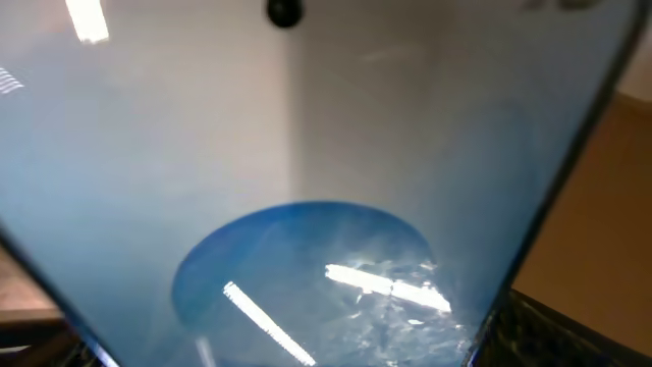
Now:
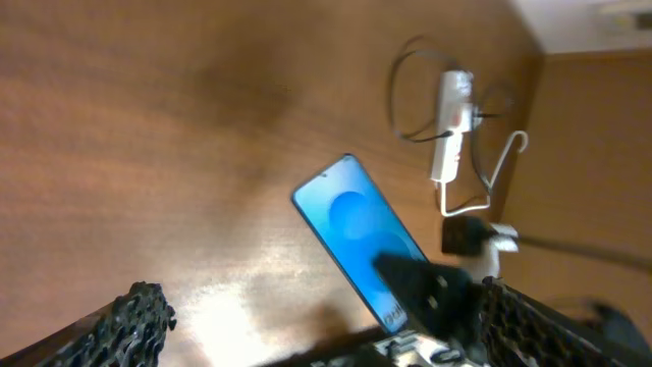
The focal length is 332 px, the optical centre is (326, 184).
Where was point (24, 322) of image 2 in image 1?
out of view
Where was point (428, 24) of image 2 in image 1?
out of view
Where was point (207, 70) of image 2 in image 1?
out of view
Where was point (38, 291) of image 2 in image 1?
out of view
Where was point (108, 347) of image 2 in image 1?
on the gripper
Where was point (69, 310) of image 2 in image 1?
out of view
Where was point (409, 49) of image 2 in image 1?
out of view
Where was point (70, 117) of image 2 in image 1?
out of view
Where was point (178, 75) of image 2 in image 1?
out of view
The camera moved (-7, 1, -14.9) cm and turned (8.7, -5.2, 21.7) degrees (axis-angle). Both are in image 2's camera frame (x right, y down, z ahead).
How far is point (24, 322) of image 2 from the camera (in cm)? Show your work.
Match in image 1: out of view, so can't triangulate
Depth ≈ 27.1 cm
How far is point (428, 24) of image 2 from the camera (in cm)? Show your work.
Match in image 1: out of view, so can't triangulate
Depth ≈ 53.8 cm
